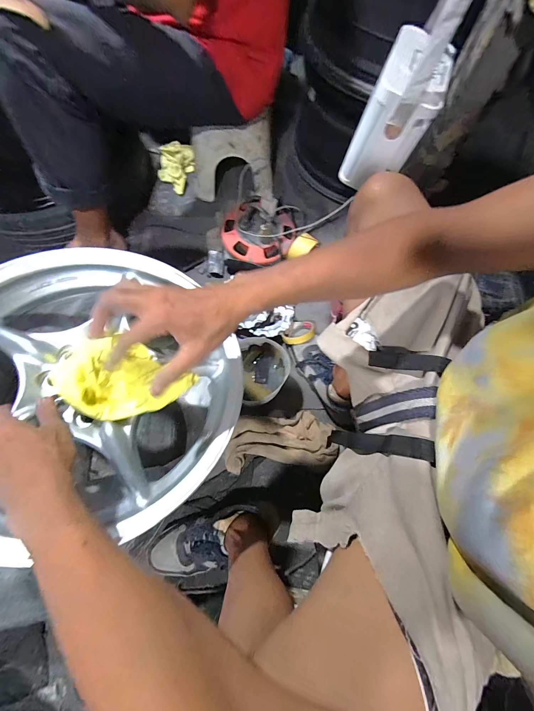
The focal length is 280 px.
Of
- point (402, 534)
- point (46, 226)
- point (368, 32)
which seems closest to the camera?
point (402, 534)

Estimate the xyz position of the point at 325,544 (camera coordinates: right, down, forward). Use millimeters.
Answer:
(74, 239, 361)

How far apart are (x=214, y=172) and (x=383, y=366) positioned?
29.20 inches

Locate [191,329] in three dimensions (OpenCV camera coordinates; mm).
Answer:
(-80, -28, 300)

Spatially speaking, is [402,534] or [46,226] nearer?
[402,534]

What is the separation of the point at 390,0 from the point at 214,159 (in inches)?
18.48

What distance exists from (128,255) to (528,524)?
54.4 cm

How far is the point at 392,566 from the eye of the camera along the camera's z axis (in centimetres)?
28.9

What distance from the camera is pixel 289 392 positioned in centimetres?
73.4

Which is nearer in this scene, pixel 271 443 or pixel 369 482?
pixel 369 482

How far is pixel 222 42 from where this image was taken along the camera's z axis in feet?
1.715

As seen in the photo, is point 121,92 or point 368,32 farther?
point 368,32

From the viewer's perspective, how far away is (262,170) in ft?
2.682

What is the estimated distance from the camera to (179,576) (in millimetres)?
569

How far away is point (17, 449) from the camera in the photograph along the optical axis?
278 mm

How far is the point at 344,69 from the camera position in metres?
0.639

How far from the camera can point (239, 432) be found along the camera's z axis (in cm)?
65.3

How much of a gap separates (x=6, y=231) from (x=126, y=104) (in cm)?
47.1

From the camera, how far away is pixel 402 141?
0.482 metres

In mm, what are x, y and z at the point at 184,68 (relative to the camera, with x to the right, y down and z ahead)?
(-157, -546, 542)

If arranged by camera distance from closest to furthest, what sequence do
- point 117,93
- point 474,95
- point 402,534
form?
1. point 402,534
2. point 474,95
3. point 117,93

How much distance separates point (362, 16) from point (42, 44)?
611 millimetres

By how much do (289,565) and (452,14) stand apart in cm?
93.8
